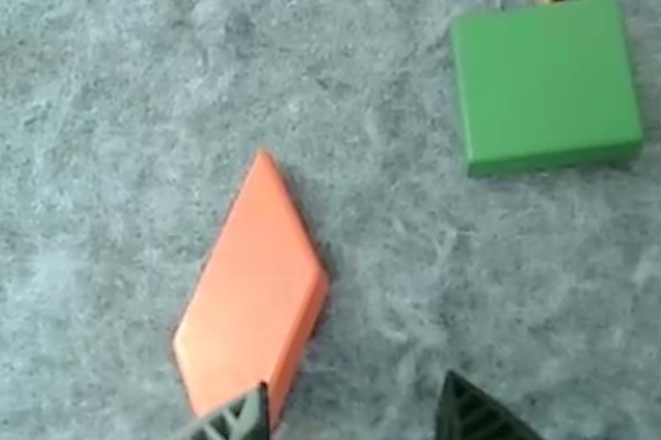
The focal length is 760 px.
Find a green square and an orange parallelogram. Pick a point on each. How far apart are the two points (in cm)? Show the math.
Green square: pixel (549, 84), depth ≈ 14.4 cm
Orange parallelogram: pixel (254, 293), depth ≈ 14.4 cm
Gap in the image plane ≈ 6.8 cm
Depth gap = 14.4 - 14.4 = 0.0 cm
Total distance = √(gap in the image plane² + depth gap²) = √(6.8² + 0.0²) = 6.8 cm
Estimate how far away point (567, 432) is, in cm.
13.7
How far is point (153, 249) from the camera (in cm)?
15.9
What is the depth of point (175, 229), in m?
0.159
